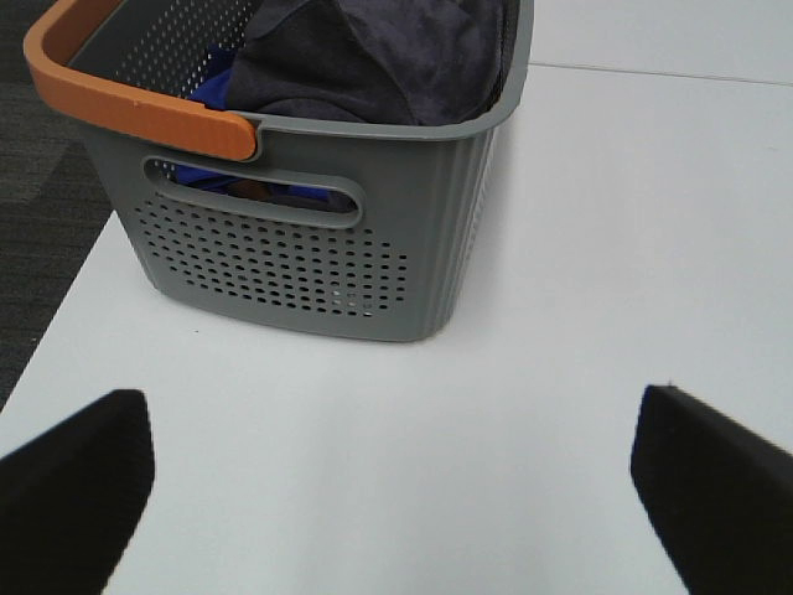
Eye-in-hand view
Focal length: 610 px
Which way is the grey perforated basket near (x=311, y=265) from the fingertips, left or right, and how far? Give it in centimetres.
Left: 4.7 cm.

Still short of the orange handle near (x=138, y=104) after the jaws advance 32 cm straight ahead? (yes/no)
No.

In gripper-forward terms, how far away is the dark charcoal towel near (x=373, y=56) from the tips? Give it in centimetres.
38.5 cm.

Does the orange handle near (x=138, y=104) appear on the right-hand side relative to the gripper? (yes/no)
No.

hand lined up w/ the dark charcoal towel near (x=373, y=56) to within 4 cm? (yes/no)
No.

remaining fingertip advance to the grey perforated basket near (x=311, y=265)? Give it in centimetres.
24.7 cm.

